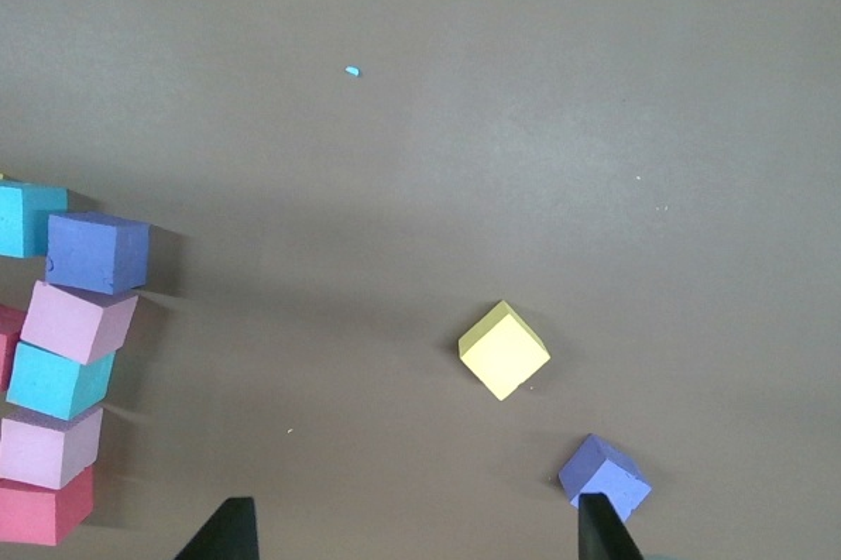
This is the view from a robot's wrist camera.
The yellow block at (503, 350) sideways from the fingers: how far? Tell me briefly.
Around 58 mm right.
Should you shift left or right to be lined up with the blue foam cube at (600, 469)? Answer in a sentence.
Pretty sure it's right.
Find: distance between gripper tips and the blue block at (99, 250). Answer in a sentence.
The gap is 448 mm.
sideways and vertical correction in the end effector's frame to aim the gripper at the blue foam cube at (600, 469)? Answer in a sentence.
Move 156 mm right and 144 mm down.
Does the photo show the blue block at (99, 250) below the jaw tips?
No.
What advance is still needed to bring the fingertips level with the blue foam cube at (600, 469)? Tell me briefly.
Estimated 350 mm.
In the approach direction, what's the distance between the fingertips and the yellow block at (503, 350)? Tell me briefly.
About 337 mm.
